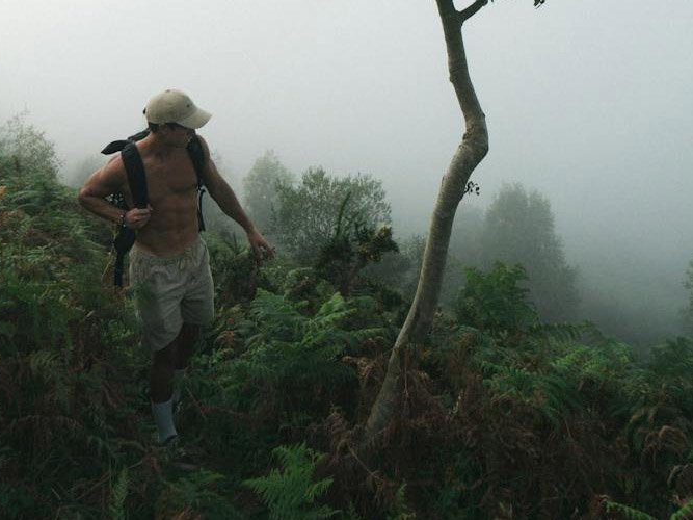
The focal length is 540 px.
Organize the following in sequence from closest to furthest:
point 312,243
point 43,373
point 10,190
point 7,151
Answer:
point 43,373 < point 10,190 < point 7,151 < point 312,243

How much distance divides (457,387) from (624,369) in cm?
174

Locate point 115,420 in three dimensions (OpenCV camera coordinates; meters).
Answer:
(-1.68, 1.17, 3.96)

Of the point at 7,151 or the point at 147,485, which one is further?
the point at 7,151

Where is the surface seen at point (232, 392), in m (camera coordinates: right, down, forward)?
(-0.97, 1.13, 4.60)

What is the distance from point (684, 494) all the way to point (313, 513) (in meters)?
2.59

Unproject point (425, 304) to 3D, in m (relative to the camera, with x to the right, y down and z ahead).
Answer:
(0.57, 0.31, 3.84)

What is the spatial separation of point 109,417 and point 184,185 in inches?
70.5

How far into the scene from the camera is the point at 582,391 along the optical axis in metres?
4.57

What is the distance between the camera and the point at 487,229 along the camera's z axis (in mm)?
67055

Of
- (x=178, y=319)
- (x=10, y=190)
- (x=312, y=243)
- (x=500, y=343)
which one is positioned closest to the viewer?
(x=178, y=319)

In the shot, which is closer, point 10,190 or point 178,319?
point 178,319

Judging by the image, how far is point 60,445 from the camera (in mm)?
3572

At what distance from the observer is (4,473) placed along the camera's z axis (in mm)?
3356

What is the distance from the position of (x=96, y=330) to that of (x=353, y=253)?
144 inches

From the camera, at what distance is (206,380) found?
4691 mm

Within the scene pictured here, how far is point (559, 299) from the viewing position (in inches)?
2166

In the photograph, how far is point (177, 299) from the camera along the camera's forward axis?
4.13m

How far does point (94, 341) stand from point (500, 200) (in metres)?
66.6

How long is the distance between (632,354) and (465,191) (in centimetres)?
322

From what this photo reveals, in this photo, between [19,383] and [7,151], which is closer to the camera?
[19,383]

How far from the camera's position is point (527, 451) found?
12.5 feet

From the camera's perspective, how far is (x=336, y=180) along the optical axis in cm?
3470
